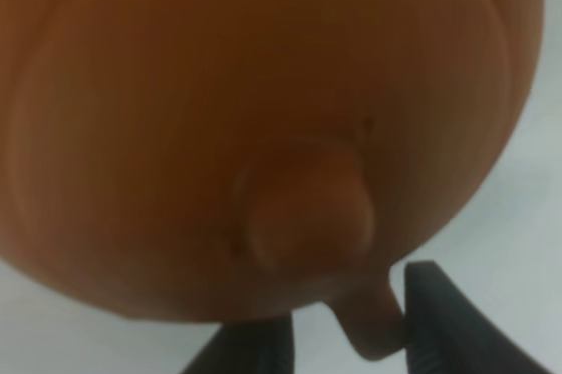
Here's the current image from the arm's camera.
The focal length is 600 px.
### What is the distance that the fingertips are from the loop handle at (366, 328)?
Approximately 1.4 centimeters.

